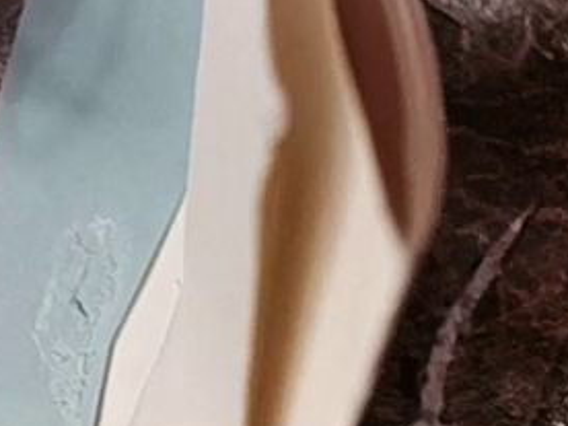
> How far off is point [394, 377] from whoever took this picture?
About 13.6 cm from the camera.
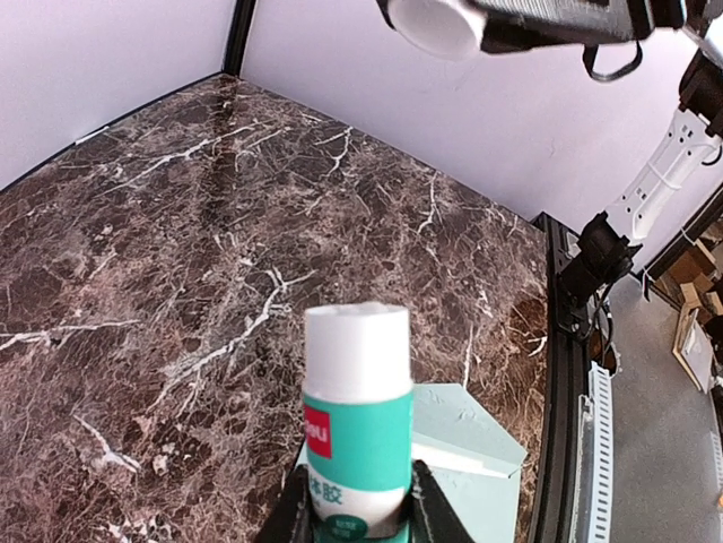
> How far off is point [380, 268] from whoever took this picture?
About 45.9 cm from the camera.
